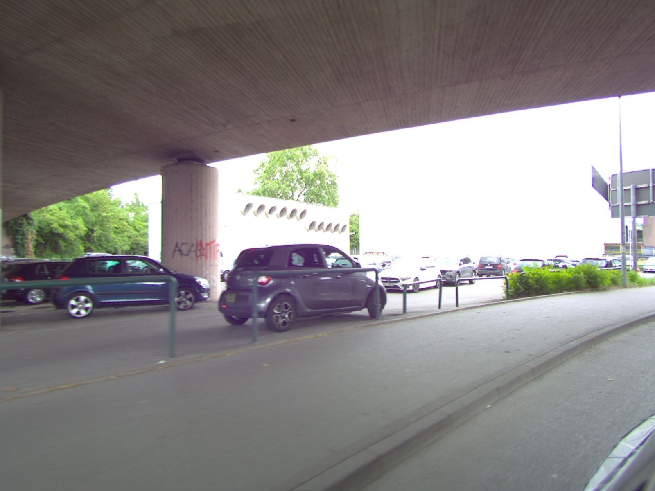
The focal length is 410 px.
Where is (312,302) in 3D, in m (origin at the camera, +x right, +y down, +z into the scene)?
(-0.28, 0.98, 7.34)

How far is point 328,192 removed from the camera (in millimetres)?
60532

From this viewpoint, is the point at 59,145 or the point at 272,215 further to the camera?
the point at 272,215

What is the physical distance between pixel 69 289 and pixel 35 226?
1479 inches

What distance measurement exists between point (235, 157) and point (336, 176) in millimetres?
46262

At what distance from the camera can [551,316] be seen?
869 cm

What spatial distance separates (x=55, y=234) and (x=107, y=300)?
1716 inches

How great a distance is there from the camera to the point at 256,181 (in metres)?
61.2

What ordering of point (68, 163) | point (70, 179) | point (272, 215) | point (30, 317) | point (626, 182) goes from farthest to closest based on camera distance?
point (272, 215) → point (626, 182) → point (70, 179) → point (68, 163) → point (30, 317)

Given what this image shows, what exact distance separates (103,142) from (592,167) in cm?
5611

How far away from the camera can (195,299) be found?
36.2 ft

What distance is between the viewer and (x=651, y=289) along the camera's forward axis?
591 inches

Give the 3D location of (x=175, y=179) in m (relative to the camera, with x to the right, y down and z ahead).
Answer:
(-4.93, -2.06, 12.82)

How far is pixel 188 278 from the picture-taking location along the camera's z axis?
35.5 feet

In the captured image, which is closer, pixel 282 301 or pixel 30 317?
pixel 282 301

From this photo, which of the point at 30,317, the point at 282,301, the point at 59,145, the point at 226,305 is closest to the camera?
the point at 282,301

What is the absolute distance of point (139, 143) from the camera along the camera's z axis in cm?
1234

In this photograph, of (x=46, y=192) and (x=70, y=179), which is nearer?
(x=70, y=179)

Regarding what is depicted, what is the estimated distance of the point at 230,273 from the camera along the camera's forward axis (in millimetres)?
7610

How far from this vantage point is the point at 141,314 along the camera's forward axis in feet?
31.7

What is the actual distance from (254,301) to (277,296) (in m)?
0.41

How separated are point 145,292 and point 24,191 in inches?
479

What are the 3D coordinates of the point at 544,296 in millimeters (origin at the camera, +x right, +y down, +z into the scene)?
(6343, 1439, 12384)
